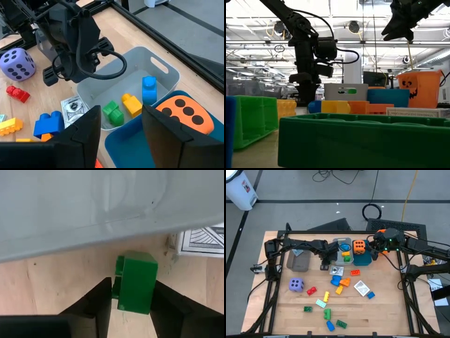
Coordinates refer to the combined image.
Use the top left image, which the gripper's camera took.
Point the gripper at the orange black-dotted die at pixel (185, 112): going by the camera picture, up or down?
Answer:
down
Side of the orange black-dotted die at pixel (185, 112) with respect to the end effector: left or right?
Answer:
right
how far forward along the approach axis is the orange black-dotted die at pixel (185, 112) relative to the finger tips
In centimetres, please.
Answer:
12.5 cm
